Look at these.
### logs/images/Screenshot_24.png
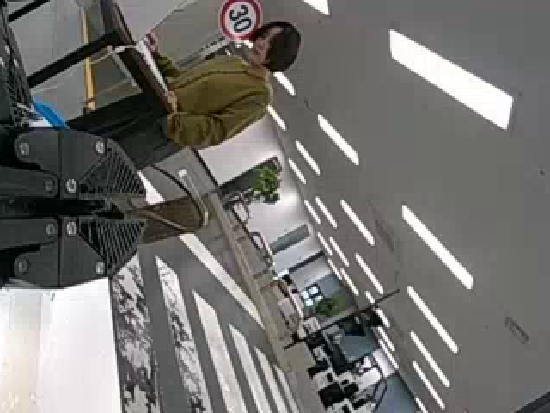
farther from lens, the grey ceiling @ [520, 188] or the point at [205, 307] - The point at [205, 307]
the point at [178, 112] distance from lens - 1.49 metres
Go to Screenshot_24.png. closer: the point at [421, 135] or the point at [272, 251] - The point at [421, 135]
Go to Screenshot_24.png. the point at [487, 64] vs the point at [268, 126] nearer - The point at [487, 64]
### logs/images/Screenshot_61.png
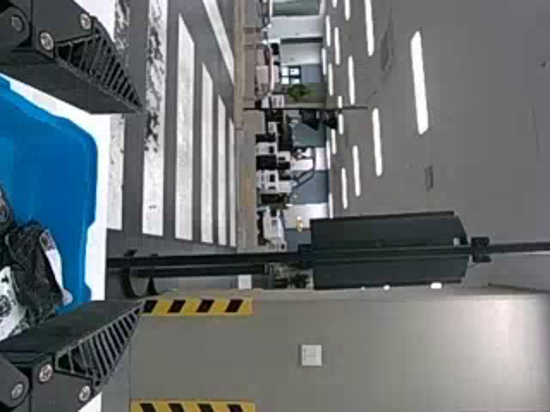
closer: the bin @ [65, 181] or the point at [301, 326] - The bin @ [65, 181]
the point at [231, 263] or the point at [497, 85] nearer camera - The point at [231, 263]
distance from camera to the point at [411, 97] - 4.95 metres
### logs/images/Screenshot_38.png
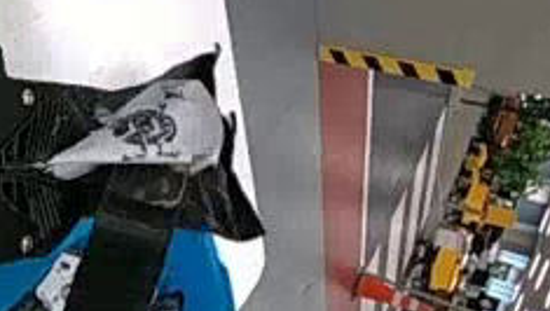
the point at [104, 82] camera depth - 0.44 metres
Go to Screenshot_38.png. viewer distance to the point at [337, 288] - 4.60 metres
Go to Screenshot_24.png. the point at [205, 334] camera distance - 3.55 metres
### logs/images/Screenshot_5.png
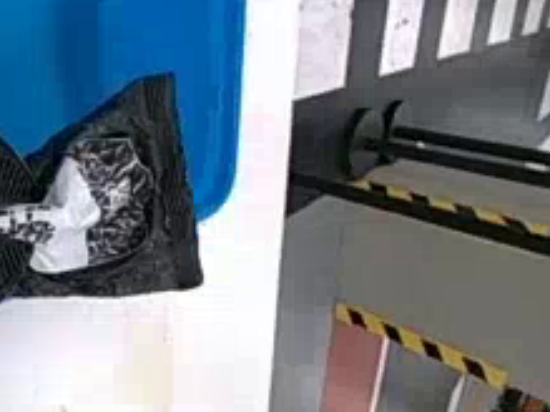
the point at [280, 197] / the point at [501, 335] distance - 2.13 metres
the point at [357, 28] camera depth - 2.22 metres
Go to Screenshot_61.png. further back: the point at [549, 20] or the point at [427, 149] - The point at [427, 149]
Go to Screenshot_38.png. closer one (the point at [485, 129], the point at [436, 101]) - The point at [436, 101]
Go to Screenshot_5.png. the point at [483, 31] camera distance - 3.63 metres
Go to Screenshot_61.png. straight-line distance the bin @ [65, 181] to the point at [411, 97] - 5.13 metres
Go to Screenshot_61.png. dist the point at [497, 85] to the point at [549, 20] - 0.64 metres
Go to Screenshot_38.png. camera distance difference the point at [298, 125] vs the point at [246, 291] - 2.05 metres
